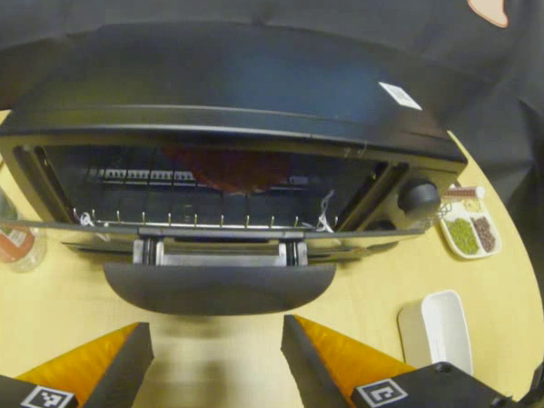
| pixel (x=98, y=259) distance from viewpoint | 9.6in |
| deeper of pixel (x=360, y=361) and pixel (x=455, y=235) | Pixel (x=455, y=235) |
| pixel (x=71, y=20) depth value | 11.2in |
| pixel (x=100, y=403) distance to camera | 2.4in |
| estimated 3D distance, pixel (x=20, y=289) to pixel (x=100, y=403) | 9.4in |
